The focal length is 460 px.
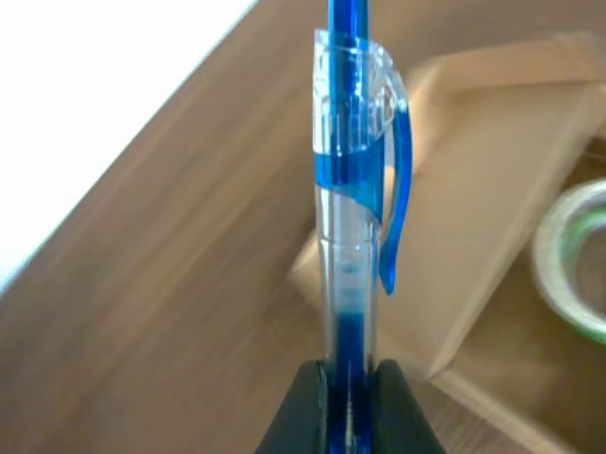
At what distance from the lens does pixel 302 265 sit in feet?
1.255

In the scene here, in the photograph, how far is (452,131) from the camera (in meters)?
0.324

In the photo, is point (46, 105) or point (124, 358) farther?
point (124, 358)

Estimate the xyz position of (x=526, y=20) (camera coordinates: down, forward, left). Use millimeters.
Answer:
(-173, 358, -186)

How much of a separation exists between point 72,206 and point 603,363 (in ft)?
1.604

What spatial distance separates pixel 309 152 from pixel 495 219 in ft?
0.662

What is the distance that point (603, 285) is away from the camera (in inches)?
11.72

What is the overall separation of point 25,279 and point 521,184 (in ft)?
1.548

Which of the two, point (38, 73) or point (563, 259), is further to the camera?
point (38, 73)

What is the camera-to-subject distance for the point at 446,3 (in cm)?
38.7

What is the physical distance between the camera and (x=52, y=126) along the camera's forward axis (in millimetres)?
413

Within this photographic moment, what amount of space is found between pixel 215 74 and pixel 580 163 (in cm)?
33.9

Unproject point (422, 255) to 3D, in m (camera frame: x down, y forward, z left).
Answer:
(0.018, 0.273, -0.074)

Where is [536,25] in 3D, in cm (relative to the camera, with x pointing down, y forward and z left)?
(-16.7, 35.4, -19.3)

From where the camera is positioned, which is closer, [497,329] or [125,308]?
[497,329]

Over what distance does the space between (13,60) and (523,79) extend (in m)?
0.365

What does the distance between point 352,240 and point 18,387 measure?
0.495 m

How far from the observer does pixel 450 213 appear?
0.271 m

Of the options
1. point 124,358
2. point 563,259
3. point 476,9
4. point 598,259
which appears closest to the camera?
point 563,259

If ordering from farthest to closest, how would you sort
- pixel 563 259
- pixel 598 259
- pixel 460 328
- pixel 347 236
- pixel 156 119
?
pixel 156 119 → pixel 598 259 → pixel 563 259 → pixel 460 328 → pixel 347 236

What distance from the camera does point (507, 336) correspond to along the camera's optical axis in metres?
0.315

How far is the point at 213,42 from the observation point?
1.527 feet

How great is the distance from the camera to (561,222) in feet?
0.868
